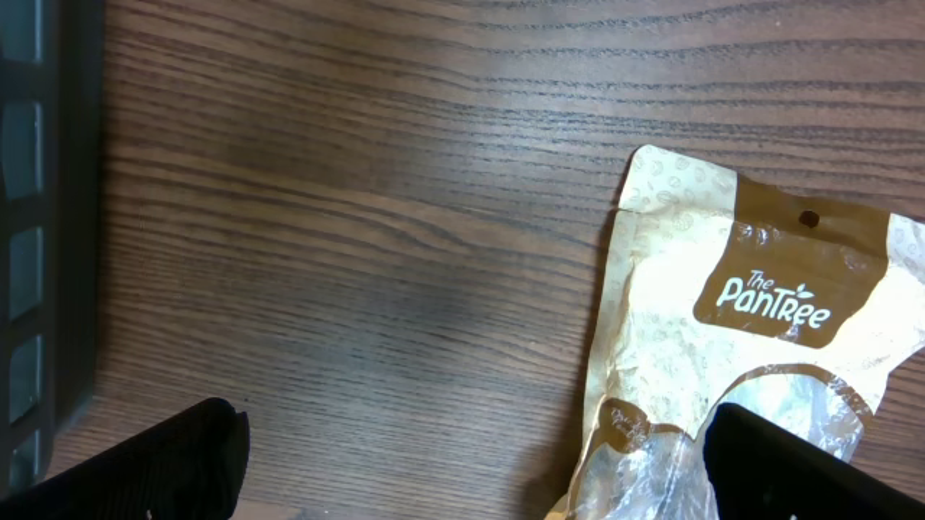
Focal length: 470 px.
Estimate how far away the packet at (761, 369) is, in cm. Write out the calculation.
Physical size ≈ 13.1 cm
Edges: (595, 331), (881, 397)
Apparent size = √((881 - 595)² + (397 - 331)²) = 294 px
Depth = focal length × physical size / apparent size = 470 × 13.1 / 294 = 20.9 cm
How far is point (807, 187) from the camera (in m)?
0.20
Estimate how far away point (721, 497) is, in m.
0.09
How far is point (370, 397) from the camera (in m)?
0.21
